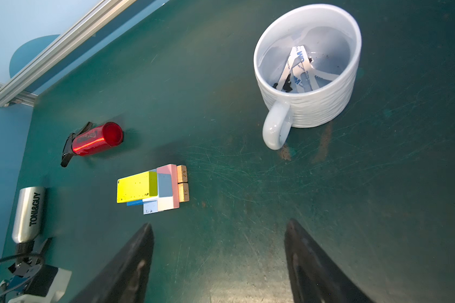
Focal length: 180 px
[request] If this photo were mirrored left-to-right, would the white mug then appear to the right of the yellow-green block at <137, 186>?
[reply] no
[request] Of the right or left border of the picture, which does the white mug sit away from?
[reply] left
[request] In the camera image, does the yellow-green block at <137, 186> fail to be on the gripper's left?
[reply] no
